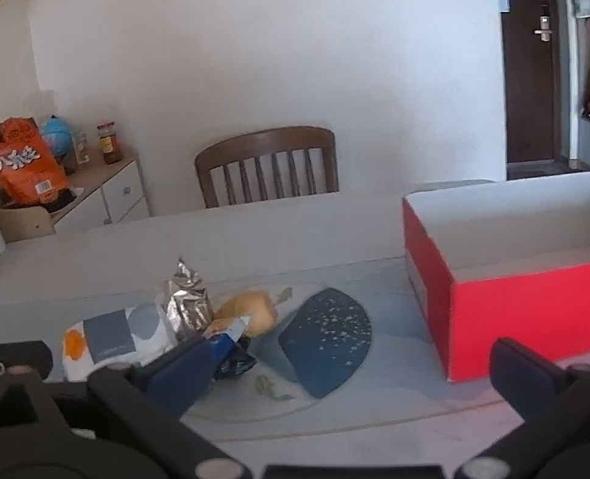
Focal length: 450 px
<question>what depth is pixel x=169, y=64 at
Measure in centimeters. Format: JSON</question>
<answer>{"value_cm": 139.2}</answer>
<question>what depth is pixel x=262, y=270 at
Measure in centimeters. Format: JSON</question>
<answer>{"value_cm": 64.4}</answer>
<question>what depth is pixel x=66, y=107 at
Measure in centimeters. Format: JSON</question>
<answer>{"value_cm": 145.6}</answer>
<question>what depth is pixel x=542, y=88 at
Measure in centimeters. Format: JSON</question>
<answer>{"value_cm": 283.9}</answer>
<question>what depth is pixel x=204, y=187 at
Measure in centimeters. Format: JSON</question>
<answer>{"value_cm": 140.9}</answer>
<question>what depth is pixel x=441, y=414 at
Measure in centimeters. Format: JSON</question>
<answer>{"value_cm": 34.9}</answer>
